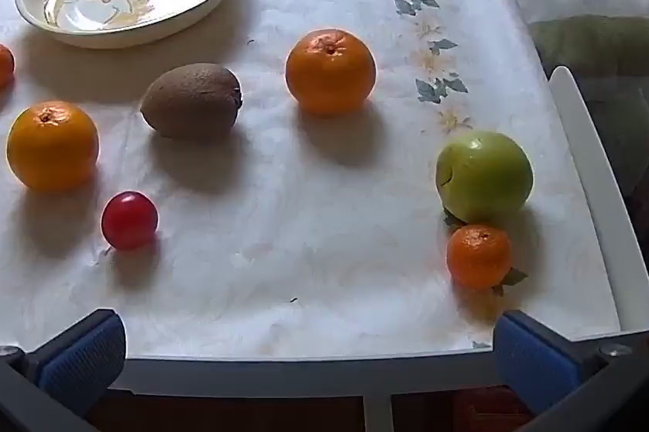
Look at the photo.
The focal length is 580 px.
Operator: What's the depth of the brown fuzzy kiwi in this frame?
Robot: The distance between the lens and the brown fuzzy kiwi is 13.1 in.
Operator: Check whether the brown fuzzy kiwi measures more than 1 in from side to side.
Robot: Yes
Operator: What's the camera's distance to the large round orange?
Robot: The picture puts the large round orange at a depth of 13.5 in.
Operator: Give me the direct distance from the large round orange located at (331, 71) to the brown fuzzy kiwi located at (191, 97).
Robot: Going straight from the large round orange to the brown fuzzy kiwi covers 3.3 in.
